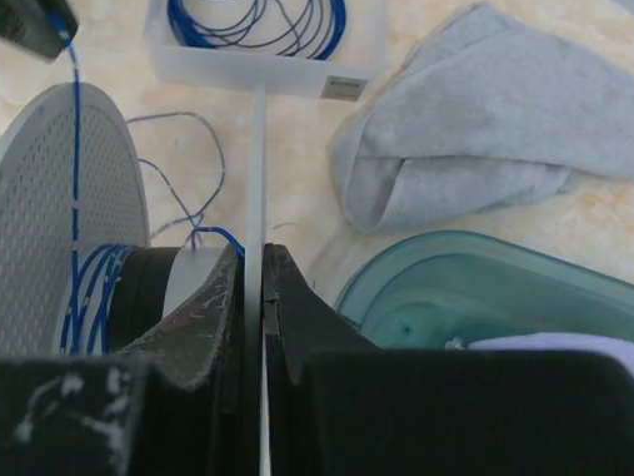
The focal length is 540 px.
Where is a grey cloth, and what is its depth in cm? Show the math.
Pixel: (508, 112)
Edge pixels: (476, 6), (517, 204)
Span in pixels = √((517 - 476)² + (204 - 6)²) = 202 px
Physical span ≈ 15.7 cm
Depth = focal length · physical span / span in pixels = 540 · 15.7 / 202 = 42.0 cm
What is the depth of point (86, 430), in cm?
3.1
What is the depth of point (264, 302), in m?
0.101
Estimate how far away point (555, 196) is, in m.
0.423
